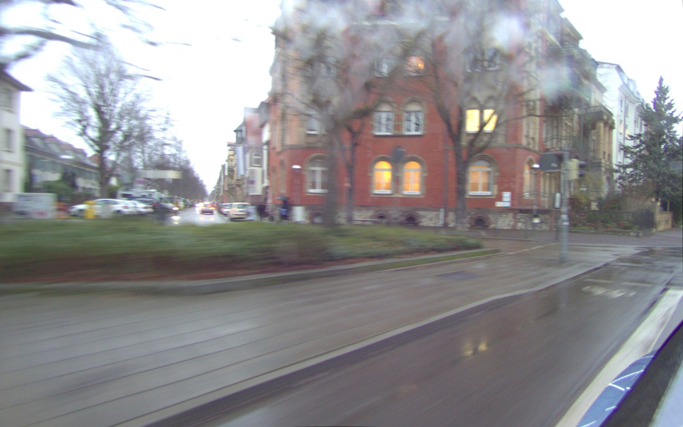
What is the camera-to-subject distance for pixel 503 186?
22.6m

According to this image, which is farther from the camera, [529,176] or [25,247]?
[529,176]

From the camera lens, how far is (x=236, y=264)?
6077 mm

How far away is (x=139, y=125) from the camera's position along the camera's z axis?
4421cm

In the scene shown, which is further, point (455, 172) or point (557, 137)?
point (557, 137)

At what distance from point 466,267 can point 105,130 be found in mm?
41671

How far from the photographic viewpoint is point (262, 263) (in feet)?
21.1

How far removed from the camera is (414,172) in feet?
81.1

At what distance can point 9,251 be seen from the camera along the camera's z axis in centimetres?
491

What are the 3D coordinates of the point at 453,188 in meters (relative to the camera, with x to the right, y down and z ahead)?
(7.73, -1.36, 23.51)

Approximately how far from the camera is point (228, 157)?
77.0 meters

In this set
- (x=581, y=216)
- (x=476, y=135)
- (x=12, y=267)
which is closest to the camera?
(x=12, y=267)

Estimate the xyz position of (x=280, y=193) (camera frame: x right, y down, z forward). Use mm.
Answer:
(-4394, -1175, 27290)

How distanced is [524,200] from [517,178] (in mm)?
1526

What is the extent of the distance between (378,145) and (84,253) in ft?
68.9

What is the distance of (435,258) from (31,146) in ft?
159

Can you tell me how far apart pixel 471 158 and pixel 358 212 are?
827 cm

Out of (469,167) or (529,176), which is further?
(529,176)

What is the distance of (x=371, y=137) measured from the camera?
24.6m

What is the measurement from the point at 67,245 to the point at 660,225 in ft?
105

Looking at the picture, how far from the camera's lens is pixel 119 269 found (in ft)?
18.0

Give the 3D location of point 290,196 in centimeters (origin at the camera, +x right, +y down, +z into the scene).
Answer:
(-325, -85, 2464)

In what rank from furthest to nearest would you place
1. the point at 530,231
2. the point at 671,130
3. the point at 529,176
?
the point at 671,130 > the point at 529,176 > the point at 530,231
